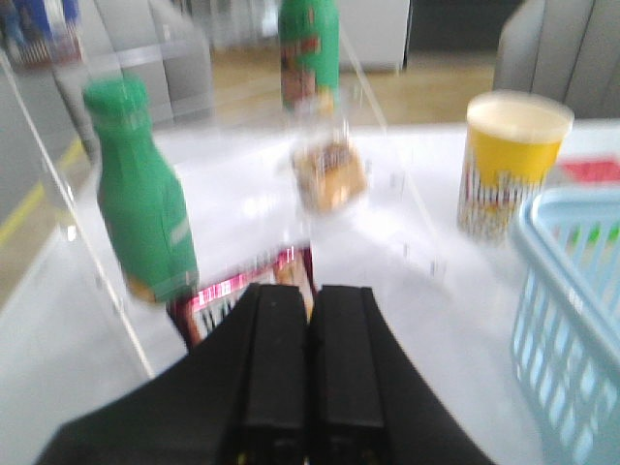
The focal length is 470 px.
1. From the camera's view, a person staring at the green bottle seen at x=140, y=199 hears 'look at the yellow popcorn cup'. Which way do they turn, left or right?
right
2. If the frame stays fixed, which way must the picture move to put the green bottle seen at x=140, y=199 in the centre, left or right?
right
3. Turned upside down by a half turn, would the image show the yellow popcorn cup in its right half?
no
